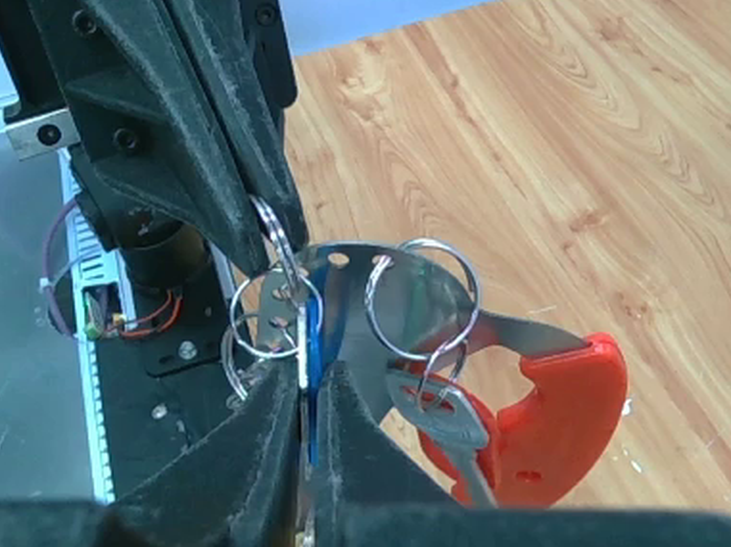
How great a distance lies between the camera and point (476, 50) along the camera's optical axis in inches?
30.00

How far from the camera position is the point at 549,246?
23.50 inches

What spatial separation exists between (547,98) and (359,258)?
613 millimetres

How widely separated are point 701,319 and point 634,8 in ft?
1.28

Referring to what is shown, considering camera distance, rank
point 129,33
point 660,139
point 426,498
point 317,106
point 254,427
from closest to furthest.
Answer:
point 426,498 < point 254,427 < point 129,33 < point 660,139 < point 317,106

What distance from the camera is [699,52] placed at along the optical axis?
726 mm

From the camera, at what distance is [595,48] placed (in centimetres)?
74.6

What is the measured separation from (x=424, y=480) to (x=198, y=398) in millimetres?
468

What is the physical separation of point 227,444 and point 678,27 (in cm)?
78.3

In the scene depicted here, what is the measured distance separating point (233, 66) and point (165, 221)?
39.5 centimetres

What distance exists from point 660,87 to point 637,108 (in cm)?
3.9

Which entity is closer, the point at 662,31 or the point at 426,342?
the point at 426,342

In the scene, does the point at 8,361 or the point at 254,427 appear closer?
the point at 254,427

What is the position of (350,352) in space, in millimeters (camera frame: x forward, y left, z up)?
(142, 3, -15)

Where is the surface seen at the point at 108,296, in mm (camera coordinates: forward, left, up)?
(605, 211, -19)

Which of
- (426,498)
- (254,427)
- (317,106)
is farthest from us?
(317,106)

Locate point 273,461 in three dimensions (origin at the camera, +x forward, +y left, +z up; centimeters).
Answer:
(9.3, 1.2, -2.4)

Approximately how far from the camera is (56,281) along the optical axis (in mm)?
620

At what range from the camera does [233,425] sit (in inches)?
4.19

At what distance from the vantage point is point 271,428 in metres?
0.10

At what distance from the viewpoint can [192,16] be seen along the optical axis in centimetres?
14.6

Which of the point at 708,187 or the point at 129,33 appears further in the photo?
the point at 708,187

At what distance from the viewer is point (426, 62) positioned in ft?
2.48
